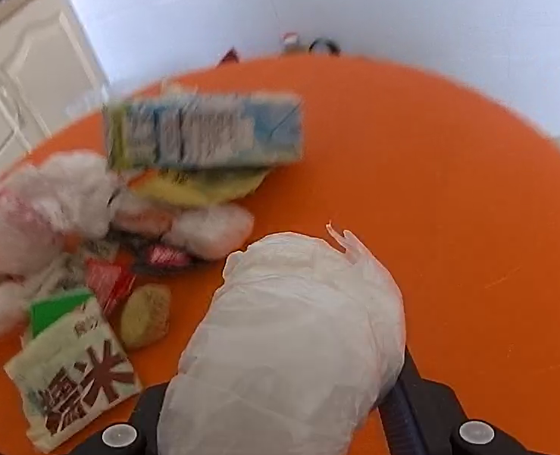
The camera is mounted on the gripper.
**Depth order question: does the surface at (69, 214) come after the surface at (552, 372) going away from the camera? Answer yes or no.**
Yes

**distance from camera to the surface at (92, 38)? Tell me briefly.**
Depth: 1185 millimeters.

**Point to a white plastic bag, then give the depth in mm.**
(280, 393), 83 millimeters

